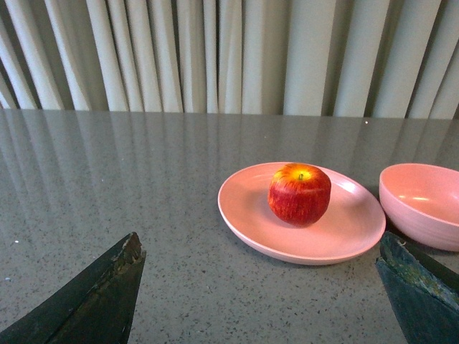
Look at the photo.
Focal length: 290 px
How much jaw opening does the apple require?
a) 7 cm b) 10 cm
a
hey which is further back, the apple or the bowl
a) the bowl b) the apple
a
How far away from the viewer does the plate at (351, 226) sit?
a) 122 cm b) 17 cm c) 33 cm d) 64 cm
c
